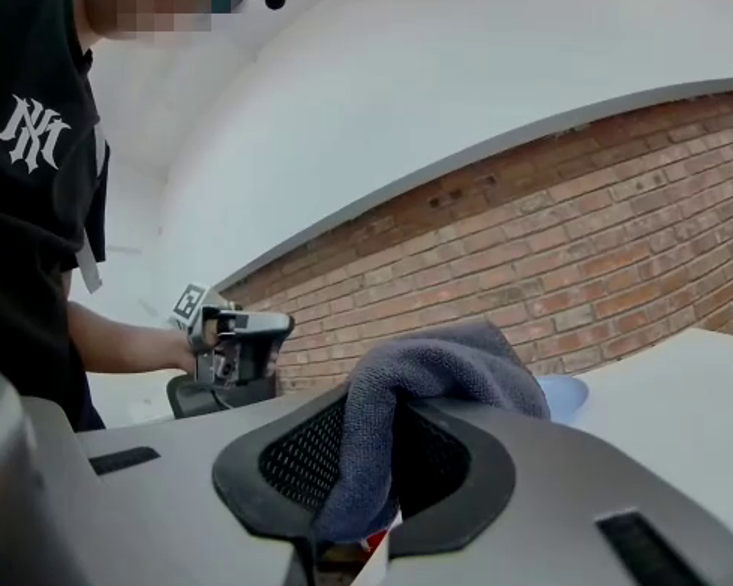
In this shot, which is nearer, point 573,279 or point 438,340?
point 438,340

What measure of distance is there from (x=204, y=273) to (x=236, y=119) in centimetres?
101.9

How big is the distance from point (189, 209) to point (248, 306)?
980 mm

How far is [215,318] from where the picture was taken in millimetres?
289

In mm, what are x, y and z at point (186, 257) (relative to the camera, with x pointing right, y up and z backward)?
(-1286, 237, -1367)

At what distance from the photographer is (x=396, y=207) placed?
0.761 m

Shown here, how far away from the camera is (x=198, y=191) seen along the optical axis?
1.313m

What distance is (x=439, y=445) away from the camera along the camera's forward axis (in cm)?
6.8

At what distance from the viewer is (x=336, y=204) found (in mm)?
714

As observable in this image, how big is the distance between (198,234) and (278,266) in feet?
2.442

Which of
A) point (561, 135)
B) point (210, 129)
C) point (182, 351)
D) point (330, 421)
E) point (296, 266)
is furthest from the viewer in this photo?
point (210, 129)

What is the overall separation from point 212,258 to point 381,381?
1.400 m

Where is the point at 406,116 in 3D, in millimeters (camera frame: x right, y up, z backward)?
(126, 549, -584)

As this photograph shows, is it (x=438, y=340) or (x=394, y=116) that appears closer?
(x=438, y=340)

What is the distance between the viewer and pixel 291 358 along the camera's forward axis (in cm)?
101.4

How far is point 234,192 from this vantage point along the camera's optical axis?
104.4 centimetres

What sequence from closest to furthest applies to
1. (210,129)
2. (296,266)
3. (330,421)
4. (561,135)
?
(330,421) < (561,135) < (296,266) < (210,129)

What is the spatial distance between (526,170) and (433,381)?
30.17 inches

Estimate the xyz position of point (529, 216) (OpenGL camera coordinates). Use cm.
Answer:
(47.7, 21.6, -55.4)

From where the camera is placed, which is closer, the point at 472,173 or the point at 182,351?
the point at 182,351

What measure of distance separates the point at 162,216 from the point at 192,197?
36.41 inches

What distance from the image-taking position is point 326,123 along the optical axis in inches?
29.18

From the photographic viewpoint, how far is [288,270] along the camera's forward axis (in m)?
1.021
